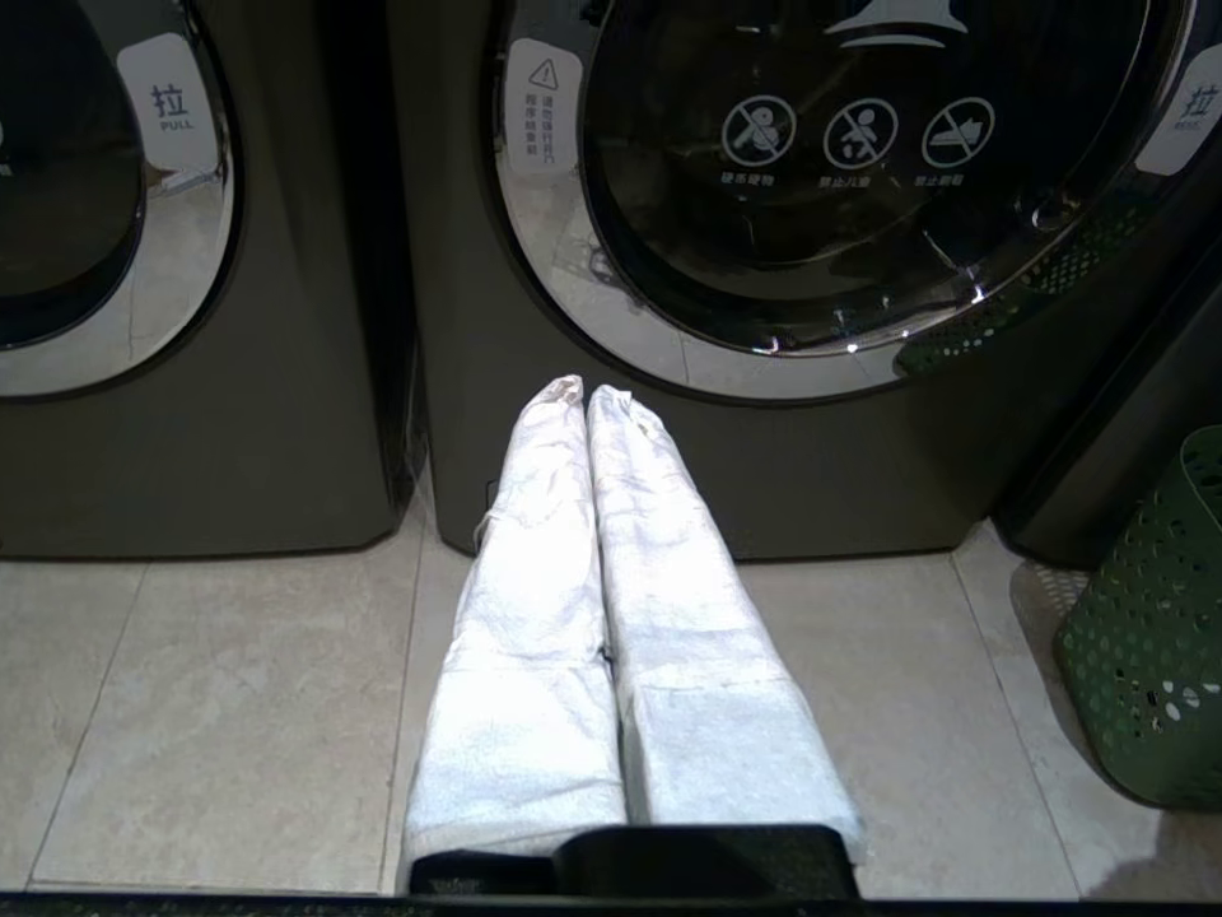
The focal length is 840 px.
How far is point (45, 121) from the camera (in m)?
0.610
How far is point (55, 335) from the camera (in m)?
0.736
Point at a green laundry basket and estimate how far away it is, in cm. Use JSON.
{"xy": [1189, 638], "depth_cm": 71.9}
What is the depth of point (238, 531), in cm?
97.7
